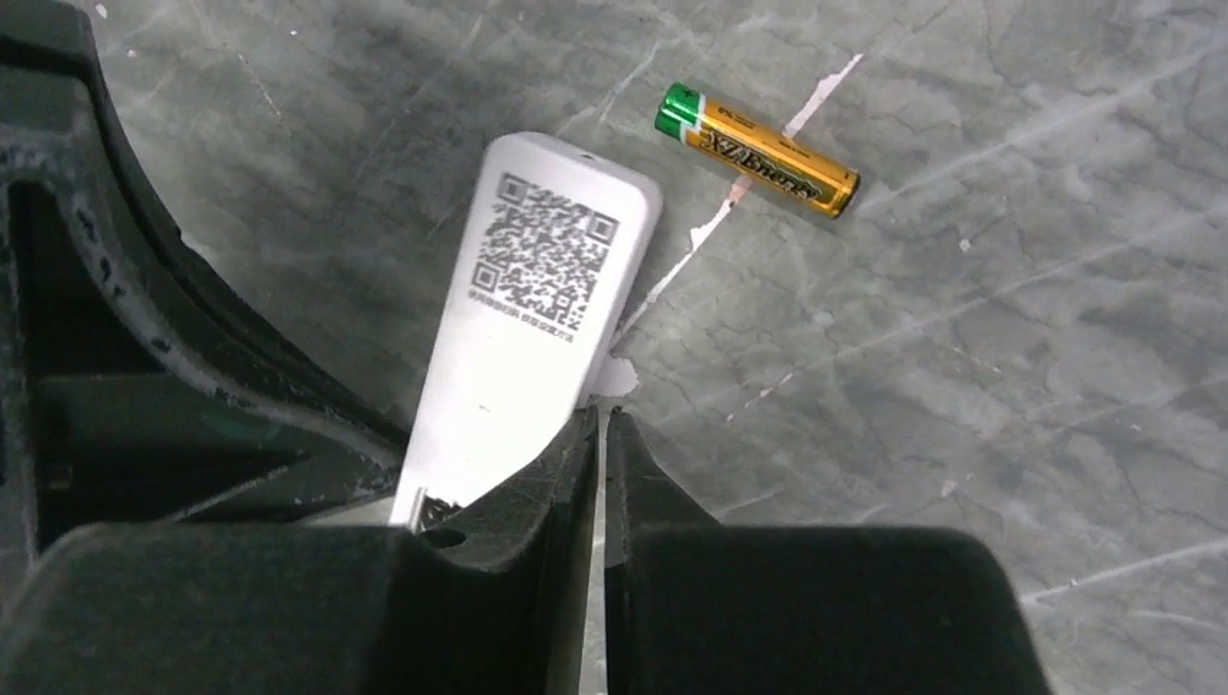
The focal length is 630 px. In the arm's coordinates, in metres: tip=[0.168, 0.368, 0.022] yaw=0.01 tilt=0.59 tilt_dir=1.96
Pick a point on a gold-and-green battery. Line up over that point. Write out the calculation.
Gold-and-green battery: at (697, 119)
Where the gripper would land: (614, 402)
Error right in the picture ≈ 0.021 m
Error up in the picture ≈ 0.068 m
Picture right, in the arm's axes = (cos(yaw), sin(yaw)) = (cos(0.01), sin(0.01)) = (1.000, 0.010)
Picture up, in the arm's axes = (-sin(yaw), cos(yaw)) = (-0.010, 1.000)
Move = error right * picture right + error up * picture up = 0.021 * (1.000, 0.010) + 0.068 * (-0.010, 1.000) = (0.020, 0.068) m
Goal = tip + move = (0.168, 0.368) + (0.020, 0.068) = (0.188, 0.436) m
Length of the move = sqrt(0.020^2 + 0.068^2) = 0.071 m
Lined up to begin with (within 0.02 m)? 0.071 >= 0.02, so no
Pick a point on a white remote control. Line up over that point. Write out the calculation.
White remote control: at (565, 210)
Where the gripper would land: (614, 402)
Error right in the picture ≈ -0.003 m
Error up in the picture ≈ 0.051 m
Picture right, in the arm's axes = (cos(yaw), sin(yaw)) = (cos(0.01), sin(0.01)) = (1.000, 0.010)
Picture up, in the arm's axes = (-sin(yaw), cos(yaw)) = (-0.010, 1.000)
Move = error right * picture right + error up * picture up = -0.003 * (1.000, 0.010) + 0.051 * (-0.010, 1.000) = (-0.004, 0.051) m
Goal = tip + move = (0.168, 0.368) + (-0.004, 0.051) = (0.164, 0.419) m
Length of the move = sqrt((-0.004)^2 + 0.051^2) = 0.051 m
Lined up to begin with (within 0.02 m)? 0.051 >= 0.02, so no
